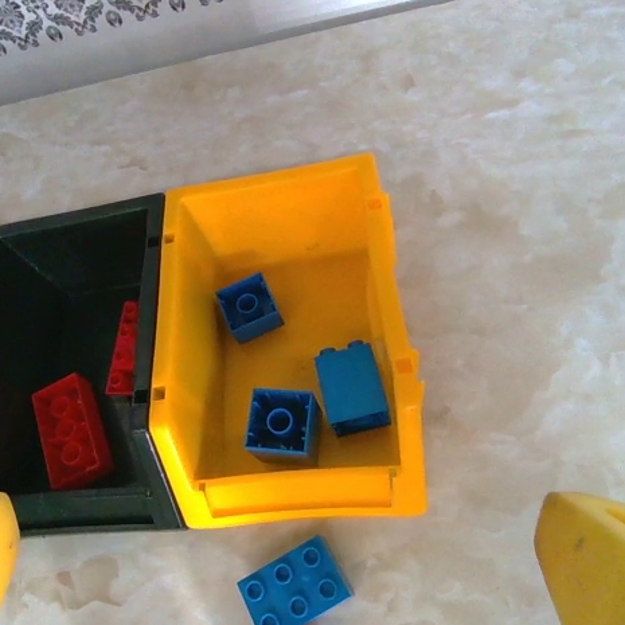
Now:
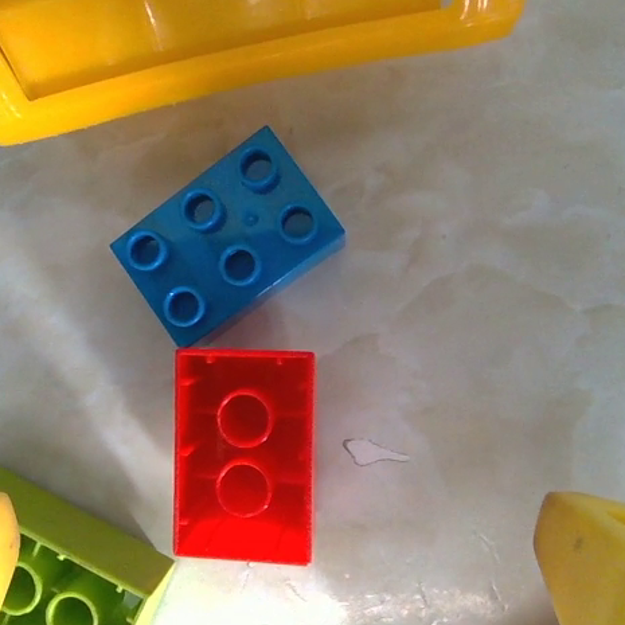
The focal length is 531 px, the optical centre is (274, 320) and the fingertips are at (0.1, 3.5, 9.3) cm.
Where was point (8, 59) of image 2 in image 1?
[208, 501]
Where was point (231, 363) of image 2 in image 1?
out of view
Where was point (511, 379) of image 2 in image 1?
out of view
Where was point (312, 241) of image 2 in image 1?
[334, 599]
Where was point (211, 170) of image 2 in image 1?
[290, 553]
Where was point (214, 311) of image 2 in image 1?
out of view
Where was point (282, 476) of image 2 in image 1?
out of view
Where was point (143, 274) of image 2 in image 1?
[251, 603]
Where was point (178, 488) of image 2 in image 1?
out of view
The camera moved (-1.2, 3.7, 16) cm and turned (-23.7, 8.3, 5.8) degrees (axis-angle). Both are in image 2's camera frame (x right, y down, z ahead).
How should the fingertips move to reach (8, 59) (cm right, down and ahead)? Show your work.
In image 1: (208, 501)
Lens distortion: small
With the camera's turn undone = (208, 501) rotated by (23.7, -8.3, -5.8) degrees = (140, 286)
Disparity in y = 286 − 59 = 227 px
Pixels from centre = 286 − 320 = -34 px
Depth = (focal length × move down − pixels from centre × move ahead) ÷ disparity = (531 × 3.7 − (-34) × 16) ÷ 227 = (1964.7 − (-544)) ÷ 227 = 2508.7 ÷ 227 = 11.1 cm
Right of the camera = (x − centre x) × depth ÷ focal length = (8 − 274) × 11.1 ÷ 531 = -5.6 cm
Down from the camera = (y − centre y) × depth ÷ focal length = (59 − 320) × 11.1 ÷ 531 = -5.5 cm
From the fingertips = (right, down, depth) − fingertips = (-5.6, -5.5, 11.1) − (0.1, 3.5, 9.3) = (-5.7, -9.0, 1.8) cm
Between the fingers? no
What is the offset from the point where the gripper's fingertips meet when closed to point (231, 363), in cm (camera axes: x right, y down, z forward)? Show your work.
In image 1: out of view, so can't triangulate
Depth by eye ≈ 12.1 cm
Right of the camera = (x − centre x) × depth ÷ focal length = (231 − 274) × 12.1 ÷ 531 = -1.0 cm
Down from the camera = (y − centre y) × depth ÷ focal length = (363 − 320) × 12.1 ÷ 531 = 1.0 cm
From the fingertips = (right, down, depth) − fingertips = (-1.0, 1.0, 12.1) − (0.1, 3.5, 9.3) = (-1.1, -2.5, 2.8) cm
Between the fingers? no
